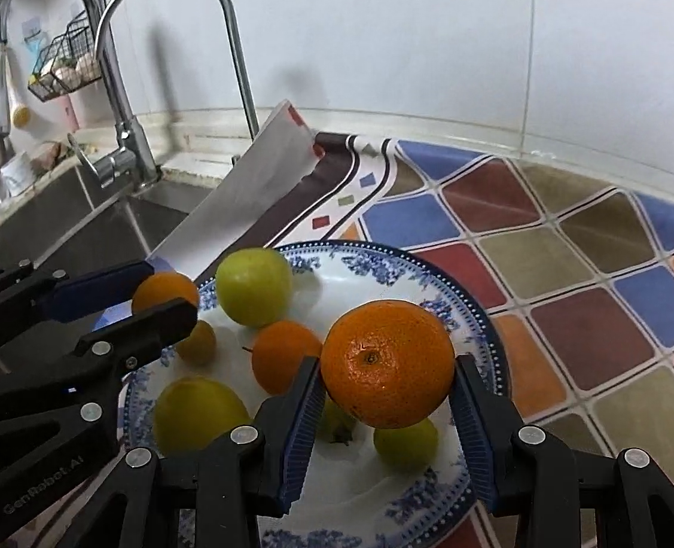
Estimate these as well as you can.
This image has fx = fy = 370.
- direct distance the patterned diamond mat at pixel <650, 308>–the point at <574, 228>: 0.096 meters
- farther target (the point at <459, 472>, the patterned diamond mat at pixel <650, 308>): the patterned diamond mat at pixel <650, 308>
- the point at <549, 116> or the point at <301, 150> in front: the point at <549, 116>
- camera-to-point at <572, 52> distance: 0.204 meters
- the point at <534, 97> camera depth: 0.248 meters
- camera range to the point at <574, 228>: 0.258 meters
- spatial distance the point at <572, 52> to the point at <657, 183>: 0.133 meters
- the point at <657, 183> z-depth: 0.217 meters
